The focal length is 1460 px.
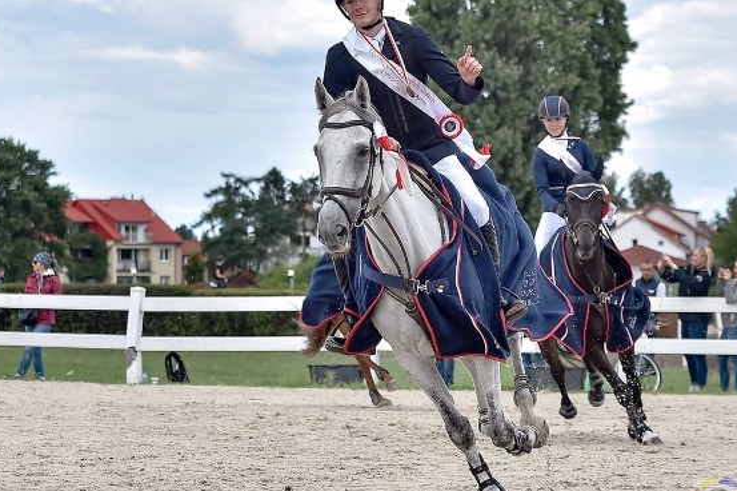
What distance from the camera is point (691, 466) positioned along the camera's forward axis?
1102cm

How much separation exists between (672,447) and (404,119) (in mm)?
4881

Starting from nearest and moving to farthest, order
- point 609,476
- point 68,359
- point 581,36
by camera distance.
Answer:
point 609,476 → point 68,359 → point 581,36

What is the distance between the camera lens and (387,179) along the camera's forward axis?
8.11 m

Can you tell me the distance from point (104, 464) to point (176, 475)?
83cm

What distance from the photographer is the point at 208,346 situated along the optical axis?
20.3 m

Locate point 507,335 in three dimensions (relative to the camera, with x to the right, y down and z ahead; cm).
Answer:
(84, 54, 887)

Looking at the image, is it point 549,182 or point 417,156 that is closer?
point 417,156

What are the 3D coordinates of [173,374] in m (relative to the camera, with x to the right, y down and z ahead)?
(-2.79, 1.84, 20.89)

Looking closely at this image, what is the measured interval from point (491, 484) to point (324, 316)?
5.85 ft

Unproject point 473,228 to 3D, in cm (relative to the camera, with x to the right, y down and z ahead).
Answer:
(62, -10, 866)

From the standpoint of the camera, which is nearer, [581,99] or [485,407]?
[485,407]

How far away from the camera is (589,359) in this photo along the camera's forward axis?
12765mm

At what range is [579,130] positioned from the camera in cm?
4506

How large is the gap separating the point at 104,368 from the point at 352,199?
18.2 m

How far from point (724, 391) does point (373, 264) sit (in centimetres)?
1272

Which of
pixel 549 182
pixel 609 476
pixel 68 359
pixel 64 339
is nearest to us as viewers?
pixel 609 476

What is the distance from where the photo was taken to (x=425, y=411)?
627 inches

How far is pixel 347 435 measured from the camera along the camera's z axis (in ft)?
43.7

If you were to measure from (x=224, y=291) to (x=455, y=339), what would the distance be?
2733 cm

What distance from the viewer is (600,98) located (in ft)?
149

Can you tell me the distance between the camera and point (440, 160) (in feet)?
29.4

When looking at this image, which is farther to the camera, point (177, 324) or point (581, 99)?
point (581, 99)
